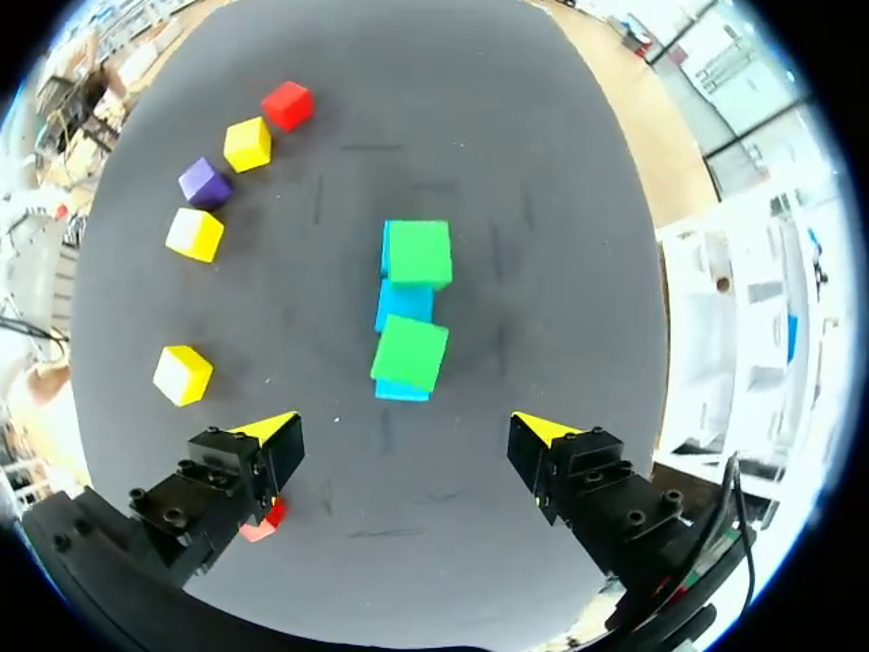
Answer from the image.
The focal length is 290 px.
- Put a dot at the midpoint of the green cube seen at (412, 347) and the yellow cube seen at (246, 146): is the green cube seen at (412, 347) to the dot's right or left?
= right
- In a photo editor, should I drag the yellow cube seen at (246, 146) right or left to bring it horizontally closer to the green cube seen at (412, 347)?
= right
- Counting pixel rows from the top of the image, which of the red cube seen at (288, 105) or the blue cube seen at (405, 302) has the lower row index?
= the red cube
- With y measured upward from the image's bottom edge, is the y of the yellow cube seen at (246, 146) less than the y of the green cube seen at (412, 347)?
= no
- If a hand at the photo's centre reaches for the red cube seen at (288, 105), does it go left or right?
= left
